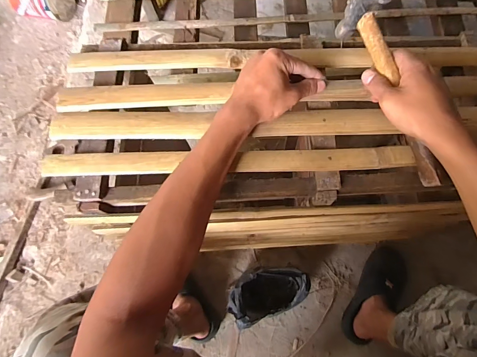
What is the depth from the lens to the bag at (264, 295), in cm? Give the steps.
Edges: (227, 310), (307, 274)
Physical size parallel to the image plane ~ 23.8 cm
Size in the image = sqrt((307 - 227)**2 + (310 - 274)**2) = 88 px
Focal length ~ 300 px
Depth = focal length * physical size / size in the image = 300 * 23.8 / 88 = 81.1 cm
